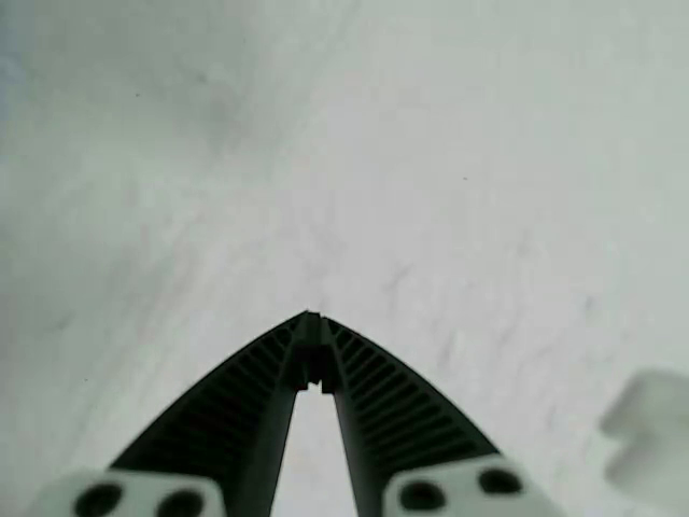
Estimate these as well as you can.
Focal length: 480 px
For the log: distance between the spot at [108, 99] and the spot at [565, 231] in centimetres? Leave out the unit. 16.8
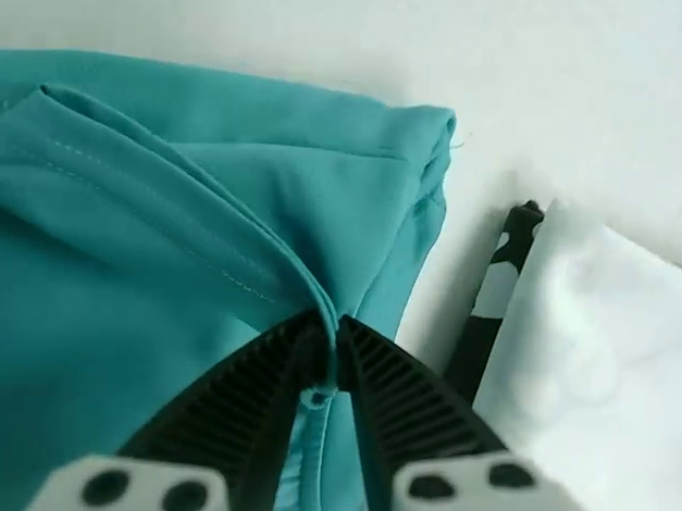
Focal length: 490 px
For the log: distance between the spot at [602, 495] and the spot at [215, 19] in centimetres? Leave out the unit. 21.0
